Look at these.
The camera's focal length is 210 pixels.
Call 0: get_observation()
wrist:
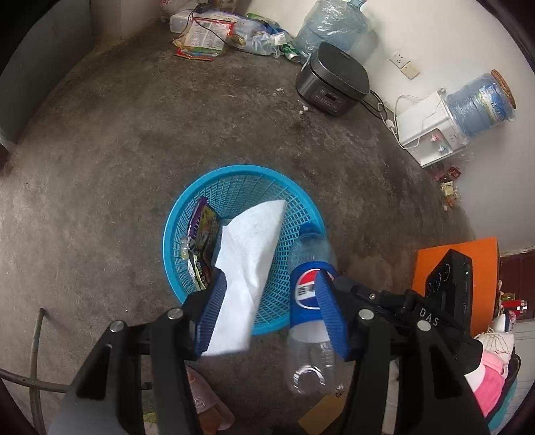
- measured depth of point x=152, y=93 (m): 0.48
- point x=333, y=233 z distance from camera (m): 0.61
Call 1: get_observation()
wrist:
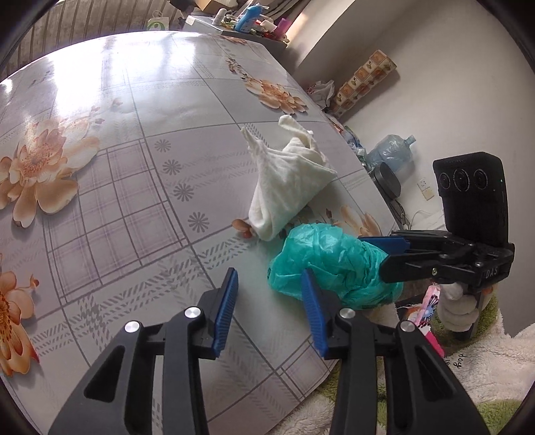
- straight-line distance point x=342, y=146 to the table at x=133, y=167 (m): 0.30
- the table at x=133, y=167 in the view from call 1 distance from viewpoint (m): 0.13
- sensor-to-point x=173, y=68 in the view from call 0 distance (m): 0.52
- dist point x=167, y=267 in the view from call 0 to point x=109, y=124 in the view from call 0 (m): 0.51
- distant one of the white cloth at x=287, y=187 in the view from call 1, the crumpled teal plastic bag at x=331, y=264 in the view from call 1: white cloth
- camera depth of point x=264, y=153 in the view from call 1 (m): 0.15
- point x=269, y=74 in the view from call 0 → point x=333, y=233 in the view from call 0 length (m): 0.65
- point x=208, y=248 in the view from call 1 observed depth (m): 0.13
